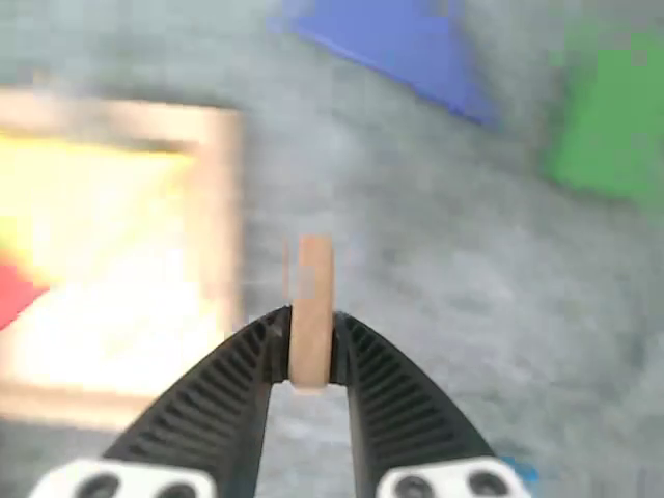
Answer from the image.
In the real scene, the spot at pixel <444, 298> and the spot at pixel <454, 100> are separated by 0.067 metres, point to point.
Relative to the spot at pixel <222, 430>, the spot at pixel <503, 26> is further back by 0.049 metres.
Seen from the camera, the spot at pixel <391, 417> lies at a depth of 0.089 metres.
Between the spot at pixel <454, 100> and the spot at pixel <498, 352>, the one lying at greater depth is the spot at pixel <498, 352>.
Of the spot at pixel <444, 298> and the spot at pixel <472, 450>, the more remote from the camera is the spot at pixel <444, 298>.
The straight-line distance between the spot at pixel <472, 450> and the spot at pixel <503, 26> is 0.113 metres.
